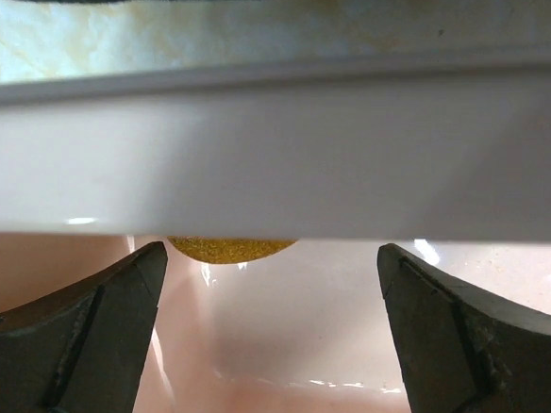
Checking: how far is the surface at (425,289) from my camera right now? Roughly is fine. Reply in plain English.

104mm from the camera.

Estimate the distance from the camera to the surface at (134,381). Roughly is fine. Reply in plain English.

That's 117mm.

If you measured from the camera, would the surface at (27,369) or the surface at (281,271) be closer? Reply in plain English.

The closer one is the surface at (27,369).

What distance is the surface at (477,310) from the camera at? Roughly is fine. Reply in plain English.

Somewhere near 82mm.

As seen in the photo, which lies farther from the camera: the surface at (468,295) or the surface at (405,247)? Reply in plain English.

It's the surface at (405,247).

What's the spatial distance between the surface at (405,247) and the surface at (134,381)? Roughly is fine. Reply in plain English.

Straight line: 130mm.

